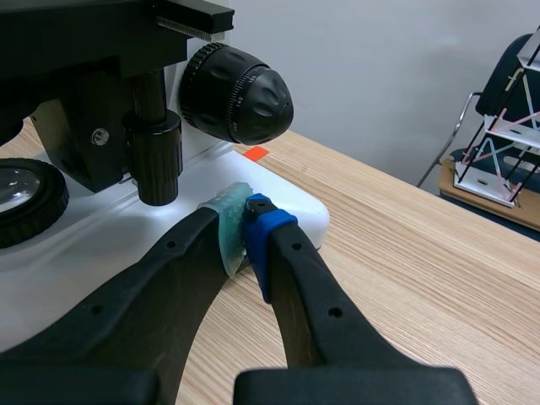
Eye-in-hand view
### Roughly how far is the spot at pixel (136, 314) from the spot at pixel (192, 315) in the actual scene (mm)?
approx. 31mm

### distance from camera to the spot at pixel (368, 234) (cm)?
approx. 31.2cm

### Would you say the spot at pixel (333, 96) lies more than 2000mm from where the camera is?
no

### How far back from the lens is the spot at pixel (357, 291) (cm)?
approx. 26.0cm

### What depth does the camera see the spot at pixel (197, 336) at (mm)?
approx. 216mm

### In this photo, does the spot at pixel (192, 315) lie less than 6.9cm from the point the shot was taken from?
no

